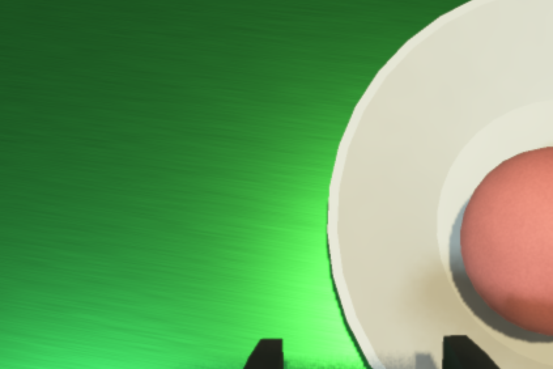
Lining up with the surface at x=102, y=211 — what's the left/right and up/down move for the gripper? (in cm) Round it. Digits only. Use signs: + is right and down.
(-9, 0)
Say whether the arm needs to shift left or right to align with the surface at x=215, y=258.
left
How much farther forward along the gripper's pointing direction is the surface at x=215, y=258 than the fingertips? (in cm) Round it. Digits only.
9
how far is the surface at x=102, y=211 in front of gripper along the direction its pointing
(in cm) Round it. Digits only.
10
